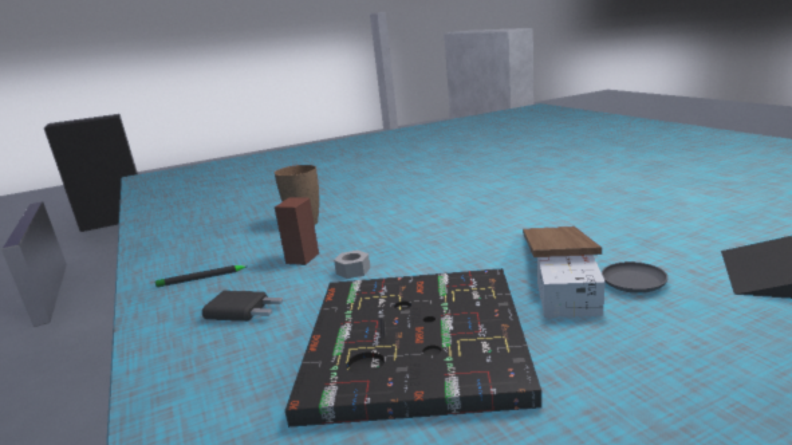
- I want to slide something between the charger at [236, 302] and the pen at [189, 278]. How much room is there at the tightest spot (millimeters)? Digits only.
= 67
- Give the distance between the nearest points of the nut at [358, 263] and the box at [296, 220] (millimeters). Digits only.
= 45
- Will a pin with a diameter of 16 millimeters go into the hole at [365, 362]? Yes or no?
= yes
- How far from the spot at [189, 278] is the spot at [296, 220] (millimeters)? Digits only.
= 132
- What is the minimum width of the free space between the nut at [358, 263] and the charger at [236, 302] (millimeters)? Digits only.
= 73
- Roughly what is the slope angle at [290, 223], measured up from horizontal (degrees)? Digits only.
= 89
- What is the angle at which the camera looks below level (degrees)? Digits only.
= 20
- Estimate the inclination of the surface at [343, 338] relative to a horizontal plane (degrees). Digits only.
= 0
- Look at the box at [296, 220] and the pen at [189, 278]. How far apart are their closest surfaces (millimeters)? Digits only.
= 41
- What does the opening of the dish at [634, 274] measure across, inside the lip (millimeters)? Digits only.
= 54
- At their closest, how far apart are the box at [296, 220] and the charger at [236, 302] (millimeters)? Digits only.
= 84
